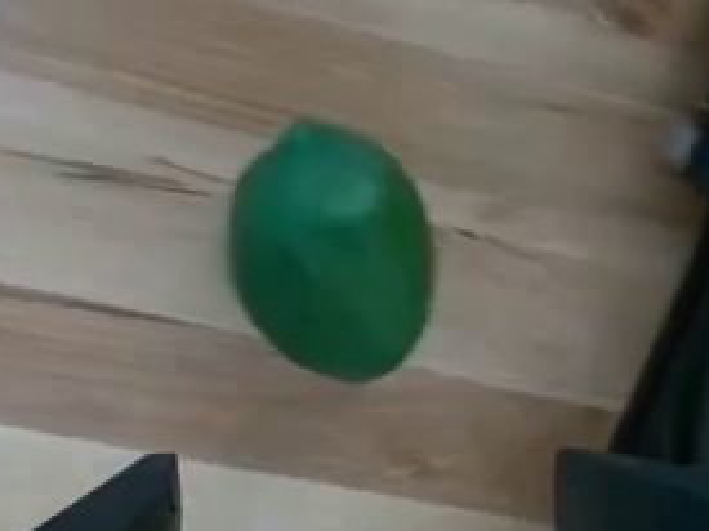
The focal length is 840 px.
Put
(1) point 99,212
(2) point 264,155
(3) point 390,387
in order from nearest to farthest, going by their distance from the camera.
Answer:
(2) point 264,155 → (1) point 99,212 → (3) point 390,387

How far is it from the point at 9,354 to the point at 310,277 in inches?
3.86

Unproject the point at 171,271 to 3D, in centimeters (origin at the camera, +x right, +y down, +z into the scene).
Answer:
(-5.1, 0.2, 23.1)

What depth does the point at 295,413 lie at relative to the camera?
0.25 metres

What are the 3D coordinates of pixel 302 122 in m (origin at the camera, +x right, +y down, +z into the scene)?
(-0.014, -0.037, 0.226)

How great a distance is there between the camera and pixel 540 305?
25.2cm

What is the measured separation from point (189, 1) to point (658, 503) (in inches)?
6.78

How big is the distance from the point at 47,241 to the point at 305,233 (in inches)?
3.16

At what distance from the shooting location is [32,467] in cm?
23.9

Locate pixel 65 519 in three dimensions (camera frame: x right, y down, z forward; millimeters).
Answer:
(-29, 25, 80)

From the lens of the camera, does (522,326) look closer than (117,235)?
No

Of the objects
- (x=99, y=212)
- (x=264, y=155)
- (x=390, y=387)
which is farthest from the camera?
(x=390, y=387)

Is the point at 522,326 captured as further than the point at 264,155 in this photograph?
Yes

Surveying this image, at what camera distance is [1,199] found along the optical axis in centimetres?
21.7

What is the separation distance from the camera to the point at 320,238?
0.19m

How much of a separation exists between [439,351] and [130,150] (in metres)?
0.11

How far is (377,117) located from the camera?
22.9 centimetres

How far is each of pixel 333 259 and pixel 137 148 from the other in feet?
0.22

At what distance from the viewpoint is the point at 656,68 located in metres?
0.24

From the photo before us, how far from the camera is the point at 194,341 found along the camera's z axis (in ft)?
0.78

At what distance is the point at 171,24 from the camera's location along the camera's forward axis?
0.21 meters

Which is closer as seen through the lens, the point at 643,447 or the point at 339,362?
the point at 339,362

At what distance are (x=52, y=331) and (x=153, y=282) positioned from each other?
3.2 centimetres
